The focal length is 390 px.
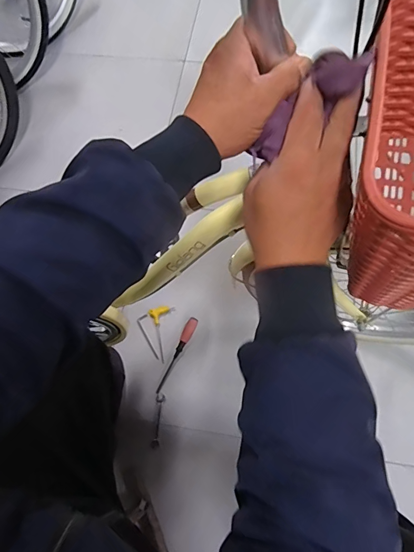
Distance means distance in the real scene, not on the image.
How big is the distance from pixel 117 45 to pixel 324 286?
1631 millimetres

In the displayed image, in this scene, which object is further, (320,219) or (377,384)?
(377,384)

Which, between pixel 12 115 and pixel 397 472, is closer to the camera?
pixel 397 472

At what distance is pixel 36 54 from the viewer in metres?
1.24

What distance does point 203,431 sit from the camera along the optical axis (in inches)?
34.73

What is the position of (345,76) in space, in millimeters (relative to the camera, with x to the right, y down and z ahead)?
(105, -152, 295)

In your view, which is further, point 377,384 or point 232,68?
point 377,384

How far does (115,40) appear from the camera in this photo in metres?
1.56

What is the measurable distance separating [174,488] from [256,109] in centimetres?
80.9

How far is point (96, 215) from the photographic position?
29.8cm

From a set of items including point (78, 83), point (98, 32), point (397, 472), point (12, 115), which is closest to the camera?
point (397, 472)

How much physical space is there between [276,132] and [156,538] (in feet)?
2.75

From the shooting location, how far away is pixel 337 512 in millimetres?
266

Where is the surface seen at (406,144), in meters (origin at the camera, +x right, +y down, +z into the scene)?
(0.272, -0.180, 0.529)

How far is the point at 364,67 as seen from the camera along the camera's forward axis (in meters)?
0.29

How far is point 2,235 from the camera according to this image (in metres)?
0.29

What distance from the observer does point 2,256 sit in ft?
0.92

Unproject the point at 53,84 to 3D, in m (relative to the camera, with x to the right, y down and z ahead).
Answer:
(-0.533, -0.669, 1.352)

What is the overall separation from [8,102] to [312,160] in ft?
3.80

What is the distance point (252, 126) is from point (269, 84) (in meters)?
0.04

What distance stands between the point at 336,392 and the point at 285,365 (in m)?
0.04

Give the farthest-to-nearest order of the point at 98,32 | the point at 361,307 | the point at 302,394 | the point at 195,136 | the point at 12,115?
the point at 98,32, the point at 12,115, the point at 361,307, the point at 195,136, the point at 302,394

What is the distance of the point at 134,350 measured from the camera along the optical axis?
0.98 metres
